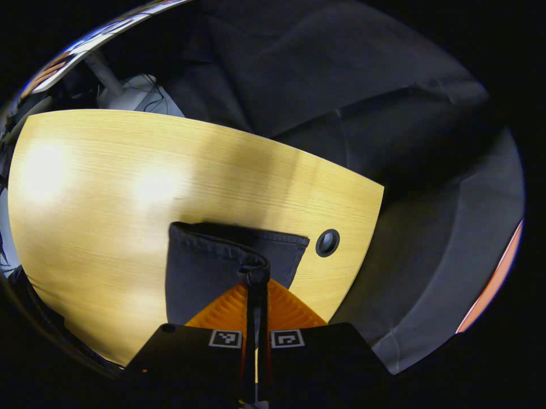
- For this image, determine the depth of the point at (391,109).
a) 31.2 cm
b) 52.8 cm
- a
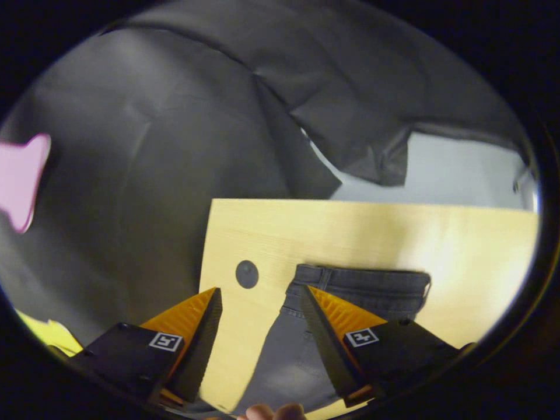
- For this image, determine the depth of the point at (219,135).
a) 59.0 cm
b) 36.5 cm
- b
